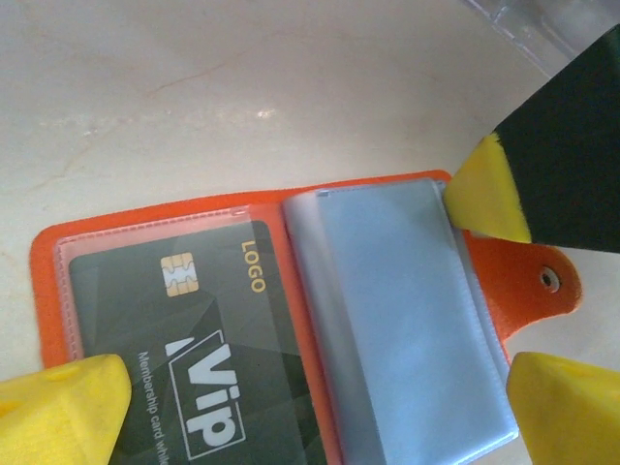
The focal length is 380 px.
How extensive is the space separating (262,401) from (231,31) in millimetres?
125

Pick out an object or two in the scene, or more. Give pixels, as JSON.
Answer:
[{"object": "clear tray", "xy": [542, 24]}]

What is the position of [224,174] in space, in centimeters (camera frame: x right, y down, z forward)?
(-2.8, -1.9, 12.4)

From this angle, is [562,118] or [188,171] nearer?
[562,118]

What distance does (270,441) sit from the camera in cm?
10.8

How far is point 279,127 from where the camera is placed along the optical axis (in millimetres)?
135

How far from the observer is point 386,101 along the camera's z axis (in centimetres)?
15.4

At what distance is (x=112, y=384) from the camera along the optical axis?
0.291 feet

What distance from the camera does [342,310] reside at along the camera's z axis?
11.6 cm

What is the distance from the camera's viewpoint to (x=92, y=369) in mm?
82

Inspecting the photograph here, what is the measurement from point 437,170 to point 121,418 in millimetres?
136

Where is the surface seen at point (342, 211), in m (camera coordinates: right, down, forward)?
(0.010, -0.007, 0.124)

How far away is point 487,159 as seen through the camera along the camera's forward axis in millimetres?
114

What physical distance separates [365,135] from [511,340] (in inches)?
3.92

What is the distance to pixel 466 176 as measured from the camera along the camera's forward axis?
0.127 m

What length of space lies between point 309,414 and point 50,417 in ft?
0.223

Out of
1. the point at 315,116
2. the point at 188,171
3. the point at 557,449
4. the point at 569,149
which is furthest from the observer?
the point at 315,116

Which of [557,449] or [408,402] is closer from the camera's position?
[557,449]
